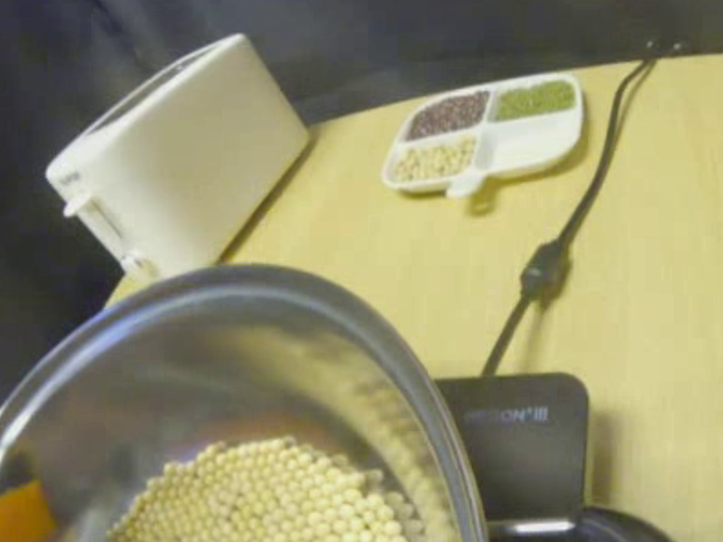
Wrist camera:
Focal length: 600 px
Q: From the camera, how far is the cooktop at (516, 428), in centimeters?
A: 20.1 centimeters
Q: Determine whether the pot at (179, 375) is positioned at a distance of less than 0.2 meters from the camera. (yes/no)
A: no
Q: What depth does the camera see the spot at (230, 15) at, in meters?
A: 0.591 meters
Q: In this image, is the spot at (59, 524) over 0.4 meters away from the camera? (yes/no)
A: no
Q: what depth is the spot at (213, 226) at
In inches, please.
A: 18.4 inches
